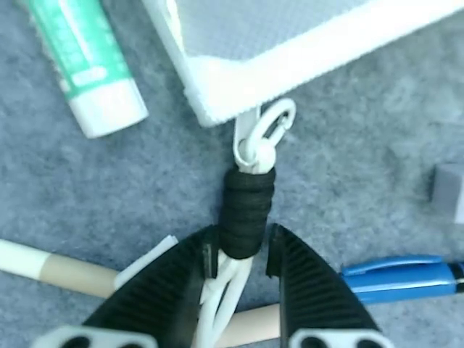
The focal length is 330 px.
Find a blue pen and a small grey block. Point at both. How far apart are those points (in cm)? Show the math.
Blue pen: at (399, 278), depth ≈ 11.8 cm
Small grey block: at (449, 192), depth ≈ 10.5 cm
Offset in the image plane ≈ 3.3 cm
Depth offset = 11.8 - 10.5 = 1.3 cm
Distance = √(offset in the image plane² + depth offset²) = √(3.3² + 1.3²) = 3.5 cm
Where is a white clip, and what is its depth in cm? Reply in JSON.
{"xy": [262, 135], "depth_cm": 11.0}
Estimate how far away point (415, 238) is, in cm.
12.2
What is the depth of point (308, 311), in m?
0.084
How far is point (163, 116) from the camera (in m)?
0.108
